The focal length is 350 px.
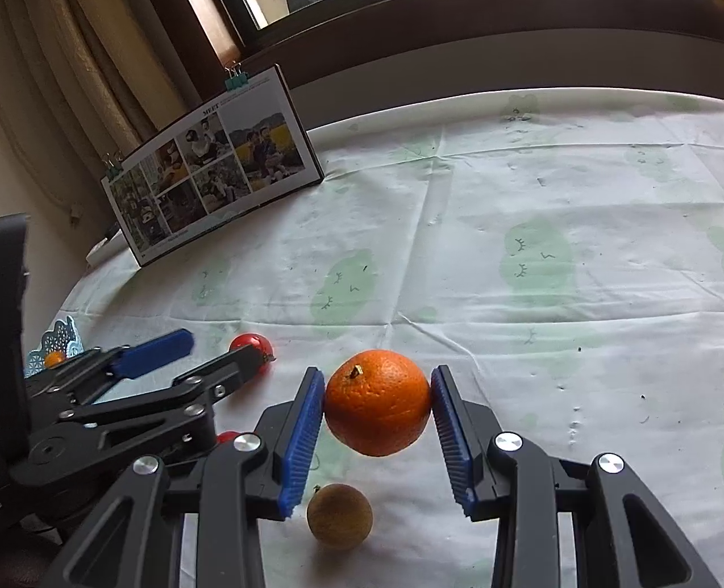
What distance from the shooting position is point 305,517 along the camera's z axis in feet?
0.448

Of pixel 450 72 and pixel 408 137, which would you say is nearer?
pixel 408 137

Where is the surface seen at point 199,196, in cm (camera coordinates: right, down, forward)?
(-19.7, -11.6, 37.8)

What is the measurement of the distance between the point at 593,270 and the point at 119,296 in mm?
519

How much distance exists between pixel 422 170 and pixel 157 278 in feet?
1.069

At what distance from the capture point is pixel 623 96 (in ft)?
0.847

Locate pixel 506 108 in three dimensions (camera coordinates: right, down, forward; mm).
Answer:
(155, -202, 318)

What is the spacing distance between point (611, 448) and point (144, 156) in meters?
0.509

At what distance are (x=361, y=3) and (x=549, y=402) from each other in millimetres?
811

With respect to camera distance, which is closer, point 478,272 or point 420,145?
point 478,272

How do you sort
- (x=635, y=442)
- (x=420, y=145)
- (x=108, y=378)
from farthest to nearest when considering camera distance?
1. (x=420, y=145)
2. (x=108, y=378)
3. (x=635, y=442)

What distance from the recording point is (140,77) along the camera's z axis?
59.4cm

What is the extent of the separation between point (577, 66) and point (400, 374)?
0.665 meters

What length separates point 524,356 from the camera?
151 mm

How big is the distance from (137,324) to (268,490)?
0.338 meters

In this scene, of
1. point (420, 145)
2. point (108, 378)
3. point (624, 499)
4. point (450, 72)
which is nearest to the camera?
point (624, 499)

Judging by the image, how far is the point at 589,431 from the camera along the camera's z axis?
0.114 m

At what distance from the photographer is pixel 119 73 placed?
22.79 inches

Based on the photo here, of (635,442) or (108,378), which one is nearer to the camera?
(635,442)

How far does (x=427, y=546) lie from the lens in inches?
4.37

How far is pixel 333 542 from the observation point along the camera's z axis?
110mm

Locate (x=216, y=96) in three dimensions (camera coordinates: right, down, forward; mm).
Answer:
(-166, -219, 322)

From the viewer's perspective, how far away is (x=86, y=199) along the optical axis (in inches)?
30.30
